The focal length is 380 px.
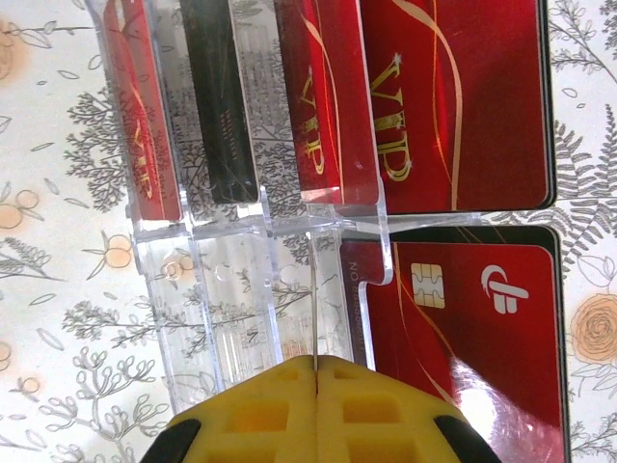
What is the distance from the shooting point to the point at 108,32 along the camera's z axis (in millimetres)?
156

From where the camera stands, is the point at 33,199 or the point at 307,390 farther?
the point at 33,199

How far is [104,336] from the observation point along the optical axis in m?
0.170

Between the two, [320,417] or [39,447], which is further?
[39,447]

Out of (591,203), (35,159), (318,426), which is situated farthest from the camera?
(591,203)

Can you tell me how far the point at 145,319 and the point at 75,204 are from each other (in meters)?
0.059

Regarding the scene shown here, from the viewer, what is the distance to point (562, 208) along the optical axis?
0.196m

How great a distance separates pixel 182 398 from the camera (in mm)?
179

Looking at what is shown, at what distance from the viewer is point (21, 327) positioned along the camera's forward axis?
0.540ft

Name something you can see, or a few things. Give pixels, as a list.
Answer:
- clear acrylic rack (222, 289)
- credit cards (323, 116)

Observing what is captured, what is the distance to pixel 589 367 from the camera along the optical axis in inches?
8.24

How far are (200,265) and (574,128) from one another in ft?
0.655

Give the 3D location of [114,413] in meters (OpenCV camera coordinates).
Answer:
(-0.092, 0.085, 0.174)

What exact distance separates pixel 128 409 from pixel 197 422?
14.1cm

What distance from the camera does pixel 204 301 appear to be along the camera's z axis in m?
0.175

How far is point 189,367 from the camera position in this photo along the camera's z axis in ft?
0.581

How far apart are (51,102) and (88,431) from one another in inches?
5.85

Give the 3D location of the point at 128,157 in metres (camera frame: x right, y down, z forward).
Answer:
(-0.078, -0.031, 0.159)
